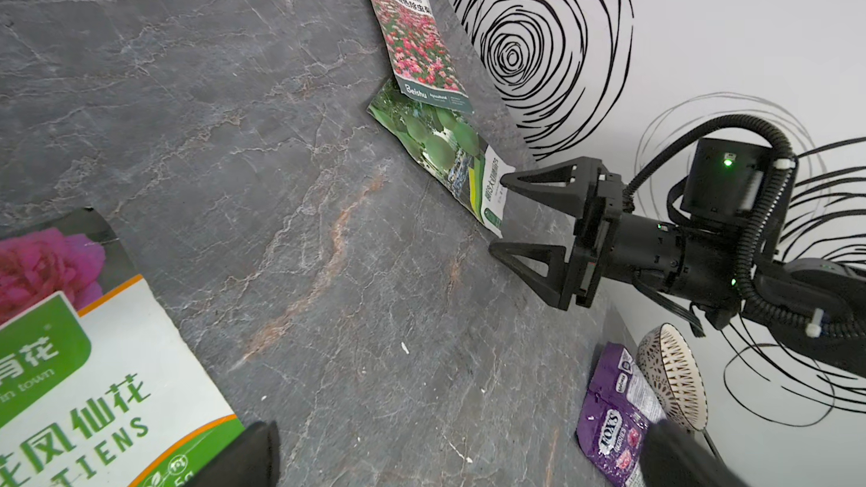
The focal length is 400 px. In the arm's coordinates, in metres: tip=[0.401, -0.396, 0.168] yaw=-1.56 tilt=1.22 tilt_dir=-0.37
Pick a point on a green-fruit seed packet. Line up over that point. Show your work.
Green-fruit seed packet: at (436, 142)
Spot straight below the gripper: (224, 460)
Offset right in the picture: about 0.121 m
Offset up in the picture: about 0.261 m
Picture right, in the arm's axes = (cos(yaw), sin(yaw)) = (cos(-1.56), sin(-1.56)) = (0.011, -1.000)
Picture up, in the arm's axes = (-sin(yaw), cos(yaw)) = (1.000, 0.011)
Move = offset right * picture right + offset up * picture up = 0.121 * (0.011, -1.000) + 0.261 * (1.000, 0.011) = (0.262, -0.118) m
New position = tip + move = (0.401, -0.396) + (0.262, -0.118) = (0.663, -0.514) m
Distance to move = sqrt(0.262^2 + (-0.118)^2) = 0.287 m
Already lined up (within 0.02 m)? 0.287 >= 0.02, so no
